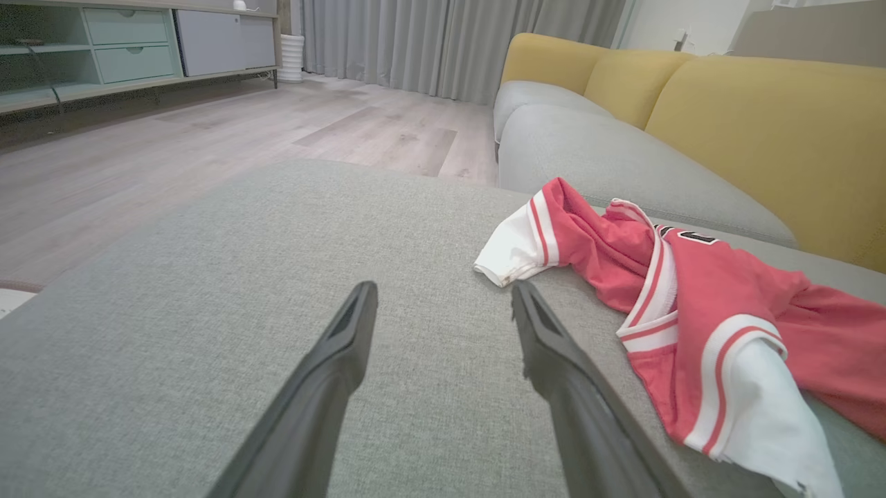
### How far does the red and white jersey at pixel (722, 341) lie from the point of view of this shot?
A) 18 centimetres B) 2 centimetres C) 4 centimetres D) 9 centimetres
A)

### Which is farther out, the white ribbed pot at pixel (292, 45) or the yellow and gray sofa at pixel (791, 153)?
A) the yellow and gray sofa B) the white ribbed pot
B)

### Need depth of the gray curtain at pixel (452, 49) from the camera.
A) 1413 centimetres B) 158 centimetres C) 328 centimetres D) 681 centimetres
C)

